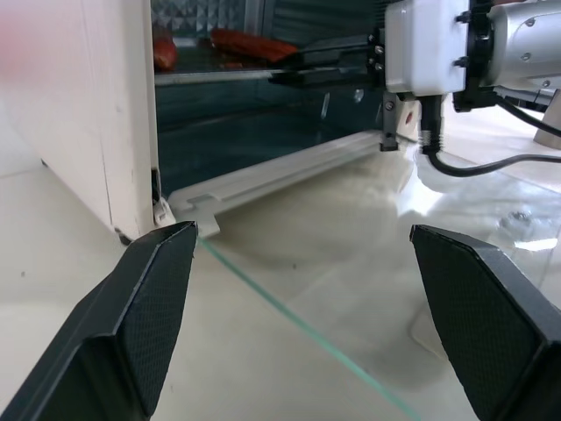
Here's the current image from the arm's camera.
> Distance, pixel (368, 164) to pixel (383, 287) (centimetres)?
16.8
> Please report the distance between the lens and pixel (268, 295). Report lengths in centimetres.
19.4
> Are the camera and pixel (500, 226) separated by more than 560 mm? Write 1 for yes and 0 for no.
0
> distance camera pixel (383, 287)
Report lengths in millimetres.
211
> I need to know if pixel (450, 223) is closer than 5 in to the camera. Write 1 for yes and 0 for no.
0
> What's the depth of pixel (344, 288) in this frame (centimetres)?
20.6
